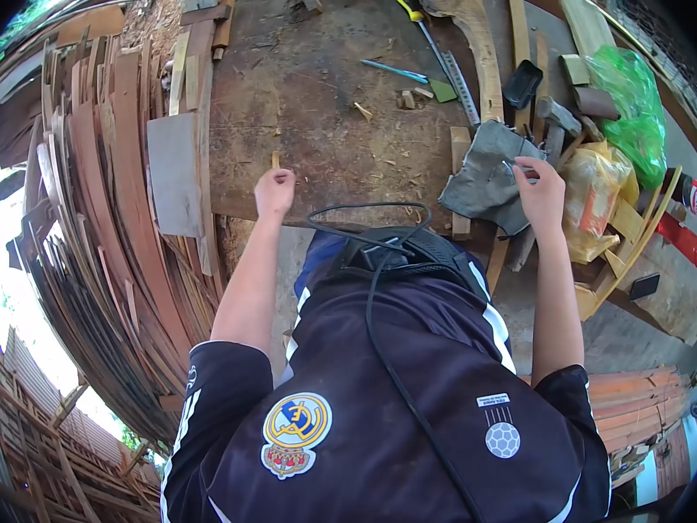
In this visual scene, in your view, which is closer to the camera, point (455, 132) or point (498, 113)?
point (498, 113)

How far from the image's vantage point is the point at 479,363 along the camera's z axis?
9.26 inches

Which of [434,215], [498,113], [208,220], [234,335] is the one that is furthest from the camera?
[208,220]

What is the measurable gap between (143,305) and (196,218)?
1.847 meters

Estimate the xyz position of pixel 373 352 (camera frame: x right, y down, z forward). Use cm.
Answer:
(2.4, 8.7, 24.7)

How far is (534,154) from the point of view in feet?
1.300

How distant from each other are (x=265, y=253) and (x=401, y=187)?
0.313 m

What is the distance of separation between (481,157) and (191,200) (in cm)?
62.7

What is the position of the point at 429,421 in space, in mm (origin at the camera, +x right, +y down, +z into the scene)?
(66, 126, 177)

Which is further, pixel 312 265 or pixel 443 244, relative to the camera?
pixel 312 265

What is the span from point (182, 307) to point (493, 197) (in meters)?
2.221

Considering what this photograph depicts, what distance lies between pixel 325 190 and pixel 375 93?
24.5 centimetres

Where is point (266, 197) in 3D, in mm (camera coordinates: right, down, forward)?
(-155, -123, 485)

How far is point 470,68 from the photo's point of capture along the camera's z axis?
381mm

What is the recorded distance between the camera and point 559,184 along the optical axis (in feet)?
1.024

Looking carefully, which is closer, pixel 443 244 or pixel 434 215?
pixel 443 244

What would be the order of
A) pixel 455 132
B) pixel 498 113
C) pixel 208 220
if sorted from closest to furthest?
1. pixel 498 113
2. pixel 455 132
3. pixel 208 220

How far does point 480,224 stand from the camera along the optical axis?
21.34 inches

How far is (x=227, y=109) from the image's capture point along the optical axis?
529mm

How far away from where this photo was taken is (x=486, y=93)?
0.371 m

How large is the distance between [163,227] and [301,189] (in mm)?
398

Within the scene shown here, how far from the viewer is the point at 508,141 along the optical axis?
0.403 metres

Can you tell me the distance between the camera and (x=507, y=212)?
48.1 centimetres
